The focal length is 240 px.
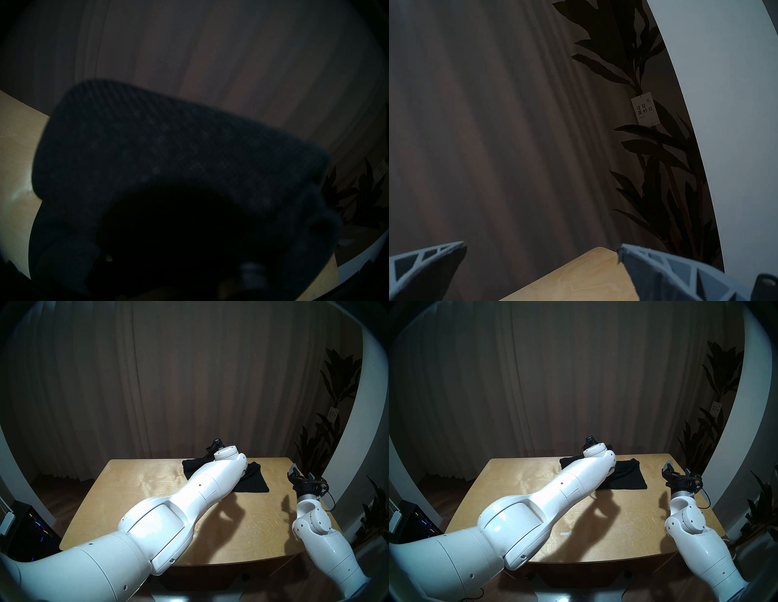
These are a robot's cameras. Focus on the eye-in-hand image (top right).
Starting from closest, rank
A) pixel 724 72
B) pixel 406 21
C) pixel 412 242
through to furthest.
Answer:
pixel 724 72 < pixel 412 242 < pixel 406 21

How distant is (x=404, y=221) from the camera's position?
2.411 ft

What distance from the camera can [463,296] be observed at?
2.590ft

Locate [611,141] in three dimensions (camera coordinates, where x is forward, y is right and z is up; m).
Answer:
(1.209, 0.142, 0.048)

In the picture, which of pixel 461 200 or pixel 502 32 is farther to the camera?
pixel 502 32

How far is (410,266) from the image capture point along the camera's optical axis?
2.65 inches

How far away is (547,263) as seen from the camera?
3.165 ft

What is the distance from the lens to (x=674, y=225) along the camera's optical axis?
40.62 inches

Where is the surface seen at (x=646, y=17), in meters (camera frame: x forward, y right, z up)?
(0.927, 0.244, 0.505)

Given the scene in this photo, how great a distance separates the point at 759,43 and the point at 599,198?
879 millimetres

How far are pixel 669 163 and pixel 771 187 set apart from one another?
19.98 inches

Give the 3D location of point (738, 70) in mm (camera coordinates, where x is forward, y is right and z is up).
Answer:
(408, 263, 137)

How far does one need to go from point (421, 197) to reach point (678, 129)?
3.246 ft

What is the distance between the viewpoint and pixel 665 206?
1.014 m

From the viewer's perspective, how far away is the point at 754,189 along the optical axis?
437 mm

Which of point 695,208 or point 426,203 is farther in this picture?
point 695,208

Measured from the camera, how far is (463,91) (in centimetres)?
89.8

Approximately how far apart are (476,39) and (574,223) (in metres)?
0.901

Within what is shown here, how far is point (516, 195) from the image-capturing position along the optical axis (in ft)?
3.084

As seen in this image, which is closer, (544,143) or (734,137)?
(734,137)

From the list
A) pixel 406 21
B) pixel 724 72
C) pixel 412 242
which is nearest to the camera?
pixel 724 72

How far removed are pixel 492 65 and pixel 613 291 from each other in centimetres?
94.4

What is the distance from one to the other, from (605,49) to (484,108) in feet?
1.706
